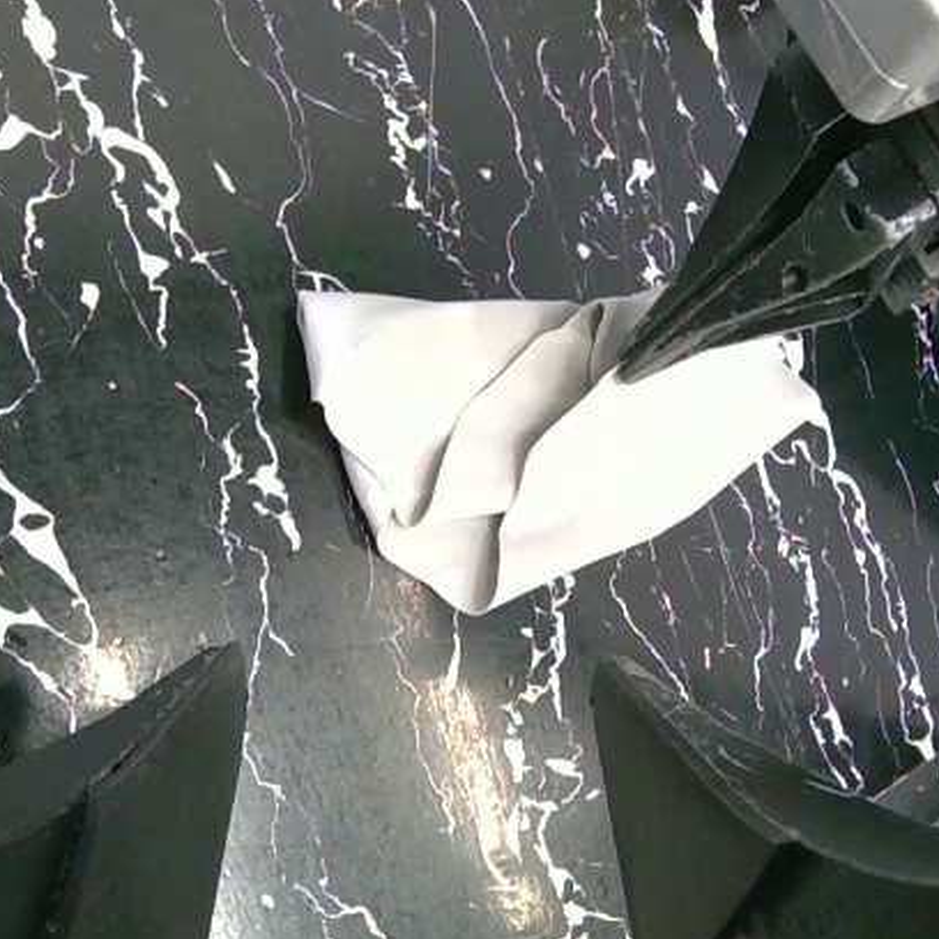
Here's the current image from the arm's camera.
<question>gripper to the cloth @ (507, 466): go left or go right?
1) left
2) right</question>
<answer>2)</answer>
<question>Would the gripper still be short of the cloth @ (507, 466) after advancing 28 centimeters in the direction it points?
1) Yes
2) No</question>
<answer>2)</answer>
